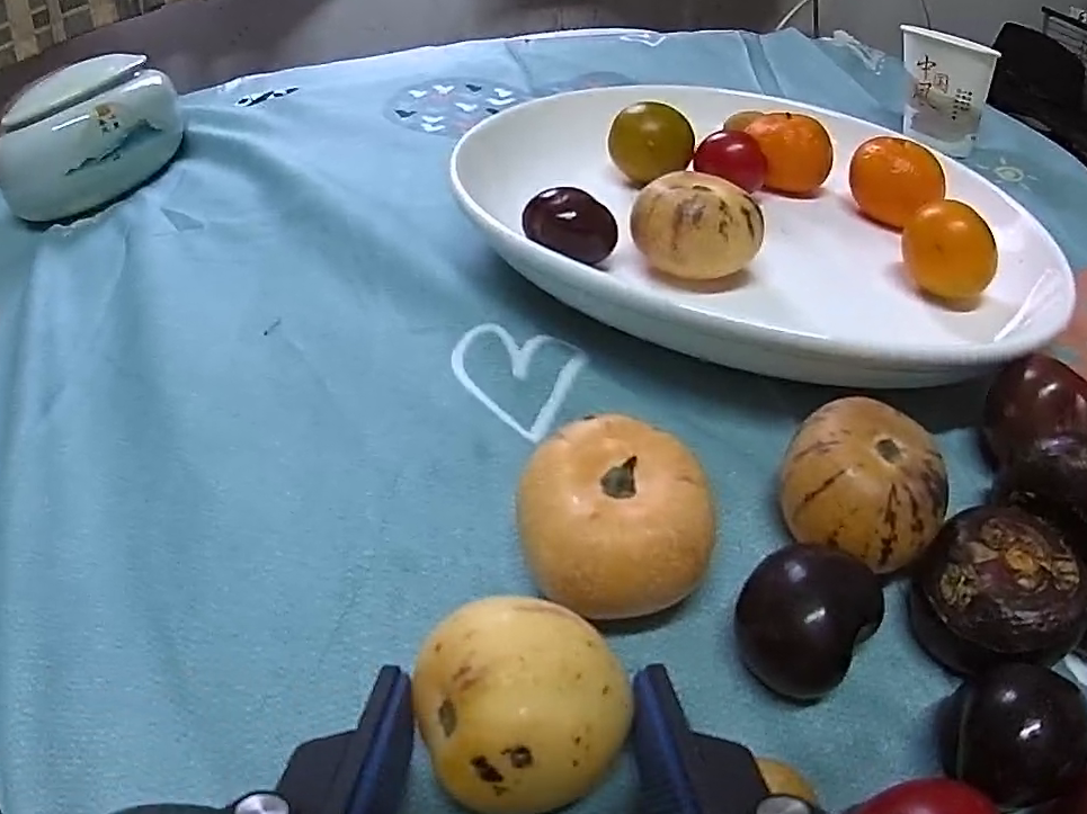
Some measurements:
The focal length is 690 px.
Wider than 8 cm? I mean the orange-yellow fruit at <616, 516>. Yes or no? No
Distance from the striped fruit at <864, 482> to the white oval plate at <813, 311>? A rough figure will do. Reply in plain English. distance from the white oval plate to the striped fruit at <864, 482> is roughly 11 cm
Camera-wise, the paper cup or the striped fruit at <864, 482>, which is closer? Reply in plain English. Comparing how far the paper cup and the striped fruit at <864, 482> are from the camera, the nearer is the striped fruit.
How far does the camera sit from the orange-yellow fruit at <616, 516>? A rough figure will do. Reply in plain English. Seen from the camera, the orange-yellow fruit at <616, 516> lies at a depth of 14 cm.
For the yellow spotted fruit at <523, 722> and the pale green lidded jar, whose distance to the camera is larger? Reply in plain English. In terms of distance to the camera, between the yellow spotted fruit at <523, 722> and the pale green lidded jar the larger belongs to the pale green lidded jar.
